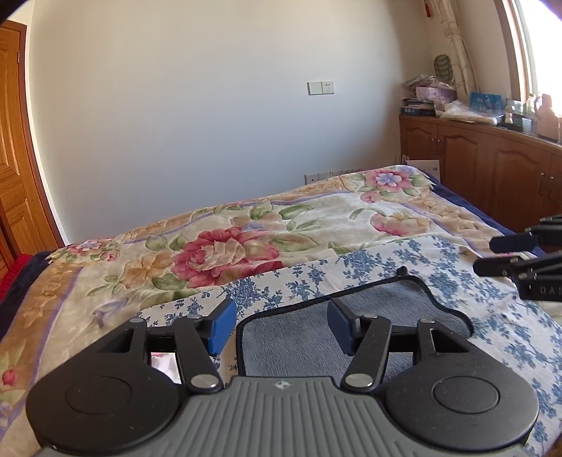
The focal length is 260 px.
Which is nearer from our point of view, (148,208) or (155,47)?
(155,47)

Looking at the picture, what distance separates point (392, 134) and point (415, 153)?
21.4 cm

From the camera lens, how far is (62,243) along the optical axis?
1287 mm

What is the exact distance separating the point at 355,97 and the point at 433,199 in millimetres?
1054

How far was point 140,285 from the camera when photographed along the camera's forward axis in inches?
20.78

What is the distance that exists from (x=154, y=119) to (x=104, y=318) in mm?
1223

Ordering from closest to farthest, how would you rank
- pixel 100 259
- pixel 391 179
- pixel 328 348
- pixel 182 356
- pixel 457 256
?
pixel 182 356, pixel 328 348, pixel 457 256, pixel 100 259, pixel 391 179

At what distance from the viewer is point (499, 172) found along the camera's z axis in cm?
89.1

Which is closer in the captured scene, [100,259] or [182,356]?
[182,356]

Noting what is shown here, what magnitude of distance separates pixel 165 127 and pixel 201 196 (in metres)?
0.47

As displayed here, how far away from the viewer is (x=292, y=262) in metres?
0.51

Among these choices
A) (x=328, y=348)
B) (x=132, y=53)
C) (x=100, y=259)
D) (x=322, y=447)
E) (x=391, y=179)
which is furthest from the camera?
(x=132, y=53)

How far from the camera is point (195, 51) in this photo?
1105 mm

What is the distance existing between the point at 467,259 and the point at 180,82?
1.51 metres

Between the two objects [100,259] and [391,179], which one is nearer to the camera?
[100,259]

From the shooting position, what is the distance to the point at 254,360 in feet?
0.97

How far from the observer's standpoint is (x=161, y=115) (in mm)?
1228

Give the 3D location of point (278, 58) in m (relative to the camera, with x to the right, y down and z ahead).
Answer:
(-0.028, -1.066, 1.232)

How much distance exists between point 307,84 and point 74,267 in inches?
57.85

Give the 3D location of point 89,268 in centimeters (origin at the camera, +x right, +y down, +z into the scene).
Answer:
(-54.5, 6.9, 58.3)

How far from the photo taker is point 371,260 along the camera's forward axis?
47.2 cm

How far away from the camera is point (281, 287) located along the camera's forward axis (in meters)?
0.44

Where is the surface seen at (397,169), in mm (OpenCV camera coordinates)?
(434, -281, 902)
